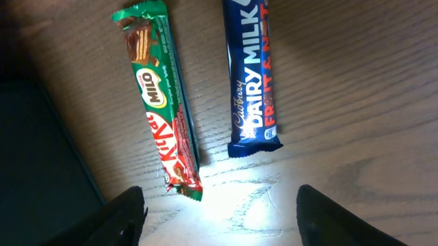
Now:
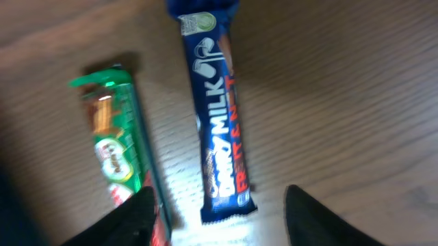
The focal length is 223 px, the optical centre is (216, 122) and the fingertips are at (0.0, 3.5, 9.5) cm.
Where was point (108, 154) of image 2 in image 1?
[145, 83]
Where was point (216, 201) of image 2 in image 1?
[244, 135]
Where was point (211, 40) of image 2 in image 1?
out of view
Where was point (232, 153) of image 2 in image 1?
[262, 85]
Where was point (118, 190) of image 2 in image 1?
[154, 117]
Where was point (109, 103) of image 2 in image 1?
[146, 34]
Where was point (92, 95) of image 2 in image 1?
[131, 26]
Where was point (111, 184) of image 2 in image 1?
[148, 111]
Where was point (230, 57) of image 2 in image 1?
out of view
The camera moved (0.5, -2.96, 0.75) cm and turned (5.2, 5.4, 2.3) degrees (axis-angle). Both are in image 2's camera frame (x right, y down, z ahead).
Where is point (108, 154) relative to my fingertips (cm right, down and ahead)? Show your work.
Match in image 1: (145, 83)
Lens distortion: small
With the camera's turn undone = (145, 83) rotated by (-5.2, -5.4, -2.3) degrees = (121, 106)
Parallax in y = 106 − 154 = -48 px
Pixels from centre = 106 − 122 = -16 px
Depth = (focal length × move down − pixels from centre × move ahead) / parallax = (223 × (-2.96) − (-16) × 0.75) / (-48) = (-660.08 − (-12)) / (-48) = -648.08 / (-48) = 13.5 cm
Right of the camera = (x − centre x) × depth / focal length = (108 − 216) × 13.5 / 223 = -6.5 cm
Down from the camera = (y − centre y) × depth / focal length = (154 − 122) × 13.5 / 223 = 1.9 cm
From the fingertips = (right, down, depth) − fingertips = (-6.5, 1.9, 13.5) − (0.0, 3.5, 9.5) = (-6.5, -1.6, 4.0) cm
Between the fingers? no
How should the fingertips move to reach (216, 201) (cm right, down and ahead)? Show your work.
Match in image 1: (244, 135)
Lens distortion: small
With the camera's turn undone = (244, 135) rotated by (-5.2, -5.4, -2.3) degrees = (224, 155)
Parallax in y = 155 − 201 = -46 px
Pixels from centre = 155 − 122 = 33 px
Depth = (focal length × move down − pixels from centre × move ahead) / parallax = (223 × (-2.96) − 33 × 0.75) / (-46) = (-660.08 − 24.75) / (-46) = -684.83 / (-46) = 14.9 cm
Right of the camera = (x − centre x) × depth / focal length = (216 − 216) × 14.9 / 223 = 0.0 cm
Down from the camera = (y − centre y) × depth / focal length = (201 − 122) × 14.9 / 223 = 5.3 cm
From the fingertips = (right, down, depth) − fingertips = (0.0, 5.3, 14.9) − (0.0, 3.5, 9.5) = (0.0, 1.8, 5.4) cm
Between the fingers? no
